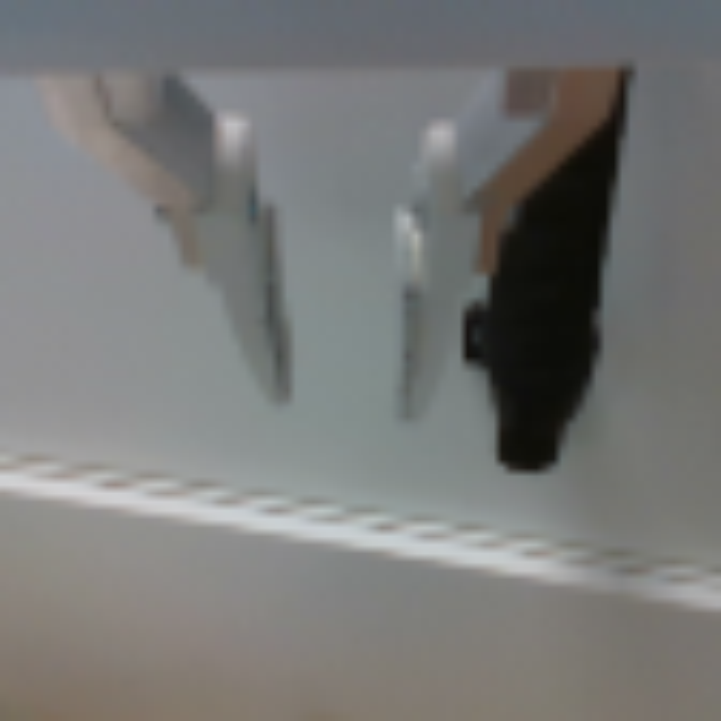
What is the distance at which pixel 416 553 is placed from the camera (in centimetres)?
37.2

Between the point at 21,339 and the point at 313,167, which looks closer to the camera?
the point at 313,167

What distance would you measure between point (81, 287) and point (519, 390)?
0.192 meters

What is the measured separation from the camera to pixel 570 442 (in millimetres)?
341

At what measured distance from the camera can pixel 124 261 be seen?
1.131 feet

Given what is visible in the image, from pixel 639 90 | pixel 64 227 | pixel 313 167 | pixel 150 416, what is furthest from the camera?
pixel 150 416

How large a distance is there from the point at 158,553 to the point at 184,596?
26 millimetres

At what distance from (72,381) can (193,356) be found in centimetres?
6.0

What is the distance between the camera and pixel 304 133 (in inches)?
11.84

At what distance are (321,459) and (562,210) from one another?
0.612 feet

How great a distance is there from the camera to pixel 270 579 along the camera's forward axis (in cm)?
39.8

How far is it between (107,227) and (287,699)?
24.4 centimetres

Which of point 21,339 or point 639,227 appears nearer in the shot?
point 639,227

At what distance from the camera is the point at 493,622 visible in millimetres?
378

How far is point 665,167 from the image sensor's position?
0.279 m

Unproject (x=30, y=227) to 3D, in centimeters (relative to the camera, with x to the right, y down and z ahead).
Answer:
(-12.9, -5.1, 34.7)

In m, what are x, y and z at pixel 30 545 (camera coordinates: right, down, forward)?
(-0.158, 0.086, 0.425)

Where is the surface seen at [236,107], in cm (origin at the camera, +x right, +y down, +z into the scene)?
(-4.4, -8.5, 30.2)

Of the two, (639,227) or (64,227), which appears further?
(64,227)

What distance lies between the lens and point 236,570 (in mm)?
401

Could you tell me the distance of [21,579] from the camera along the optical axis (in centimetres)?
44.0

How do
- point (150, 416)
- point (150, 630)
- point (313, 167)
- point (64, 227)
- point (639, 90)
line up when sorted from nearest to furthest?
point (639, 90) → point (313, 167) → point (64, 227) → point (150, 416) → point (150, 630)

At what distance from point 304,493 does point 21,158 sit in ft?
0.565
